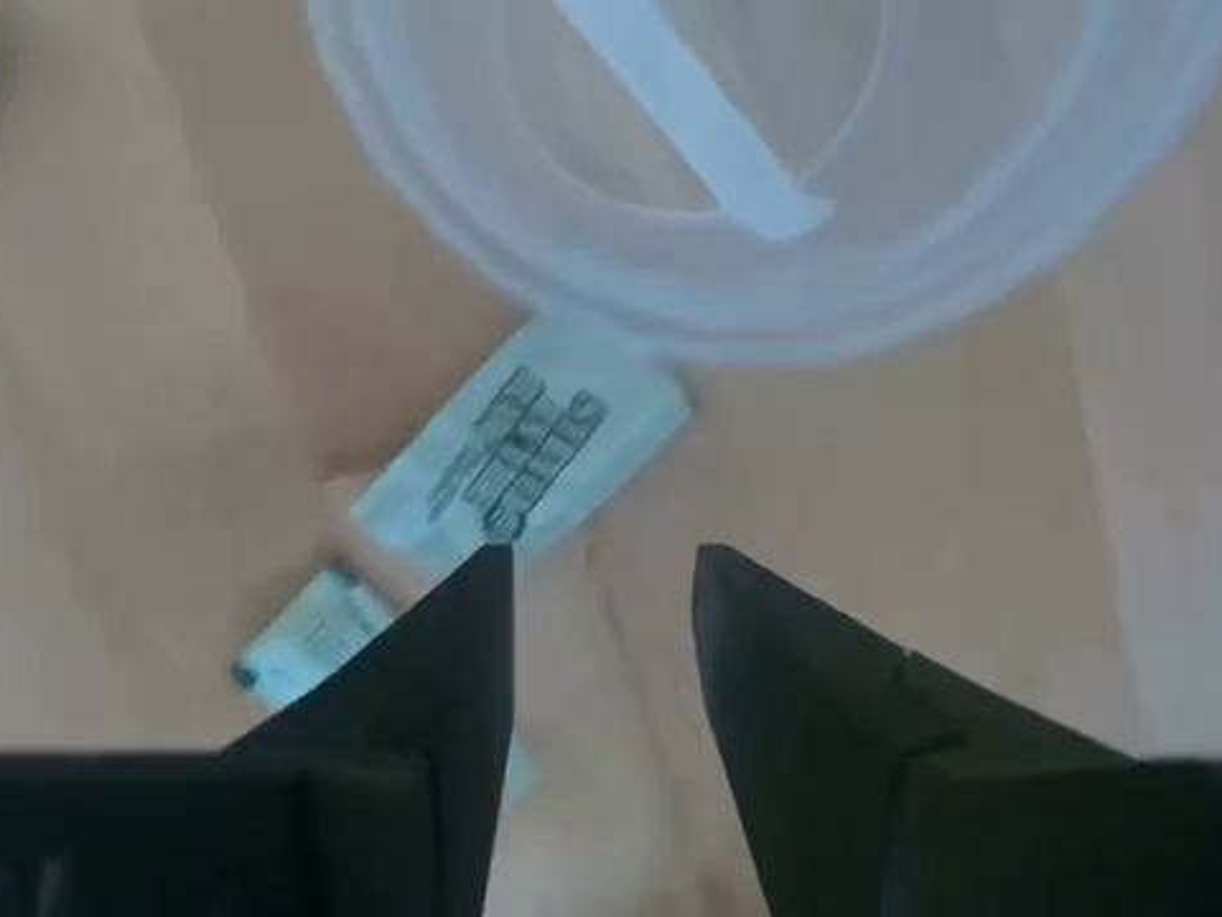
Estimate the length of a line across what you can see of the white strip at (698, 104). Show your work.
Actual span ~ 1.2 cm
Edges: (665, 134), (718, 87)
Span in the image = sqrt((718 - 665)**2 + (134 - 87)**2) = 71 px
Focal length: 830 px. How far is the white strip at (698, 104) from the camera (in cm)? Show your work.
Depth = focal length * actual span / span in the image = 830 * 1.2 / 71 = 14.0 cm
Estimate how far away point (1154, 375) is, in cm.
15.0
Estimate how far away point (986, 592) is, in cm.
15.9
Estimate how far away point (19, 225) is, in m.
0.15
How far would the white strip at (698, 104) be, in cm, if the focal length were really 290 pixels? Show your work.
Depth = focal length * actual span / span in the image = 290 * 1.2 / 71 = 4.9 cm
